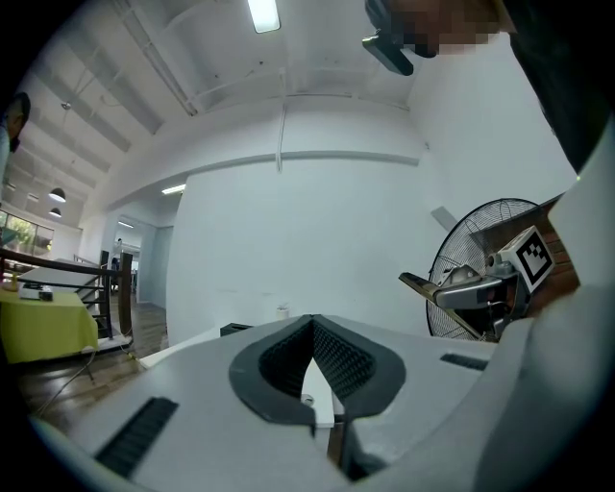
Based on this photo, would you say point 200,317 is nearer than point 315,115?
Yes

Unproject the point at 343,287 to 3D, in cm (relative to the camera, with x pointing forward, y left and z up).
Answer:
(91.2, -22.7, -28.3)

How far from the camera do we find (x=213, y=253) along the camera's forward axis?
3.350ft

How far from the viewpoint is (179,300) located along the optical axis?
37.80 inches

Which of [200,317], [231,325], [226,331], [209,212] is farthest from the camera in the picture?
[209,212]

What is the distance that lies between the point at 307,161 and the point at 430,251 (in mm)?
1223

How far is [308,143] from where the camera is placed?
111.1 cm

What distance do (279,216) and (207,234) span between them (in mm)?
636

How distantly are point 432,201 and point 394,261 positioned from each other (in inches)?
26.90

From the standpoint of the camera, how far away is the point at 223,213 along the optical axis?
3.564 ft

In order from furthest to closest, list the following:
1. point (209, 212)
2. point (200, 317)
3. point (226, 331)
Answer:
1. point (209, 212)
2. point (200, 317)
3. point (226, 331)

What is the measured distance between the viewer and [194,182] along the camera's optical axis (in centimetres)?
119.7

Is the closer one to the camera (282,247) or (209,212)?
(282,247)

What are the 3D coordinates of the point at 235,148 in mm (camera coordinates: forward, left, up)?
(1176, 709, 938)

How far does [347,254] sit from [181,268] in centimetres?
137.8

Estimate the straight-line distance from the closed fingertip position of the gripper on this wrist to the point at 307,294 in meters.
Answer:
0.853

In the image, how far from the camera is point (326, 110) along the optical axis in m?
1.214

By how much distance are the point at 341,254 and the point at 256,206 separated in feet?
2.423

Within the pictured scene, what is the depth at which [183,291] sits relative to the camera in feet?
3.193

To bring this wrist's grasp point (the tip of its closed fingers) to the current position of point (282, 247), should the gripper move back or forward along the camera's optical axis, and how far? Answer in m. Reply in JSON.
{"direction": "forward", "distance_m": 0.884}

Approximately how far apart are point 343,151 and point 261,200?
78.9 cm

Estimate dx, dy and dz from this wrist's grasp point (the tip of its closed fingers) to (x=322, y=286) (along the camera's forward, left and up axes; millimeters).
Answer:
(813, -81, -223)

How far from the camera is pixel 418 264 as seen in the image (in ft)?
2.969

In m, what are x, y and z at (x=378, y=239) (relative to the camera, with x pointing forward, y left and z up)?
(0.963, -0.487, 0.034)

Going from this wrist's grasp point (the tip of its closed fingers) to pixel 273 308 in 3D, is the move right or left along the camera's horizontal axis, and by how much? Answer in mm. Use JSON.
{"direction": "left", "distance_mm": 245}

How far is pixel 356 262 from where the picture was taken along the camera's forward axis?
940mm

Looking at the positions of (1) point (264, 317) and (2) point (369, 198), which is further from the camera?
(2) point (369, 198)
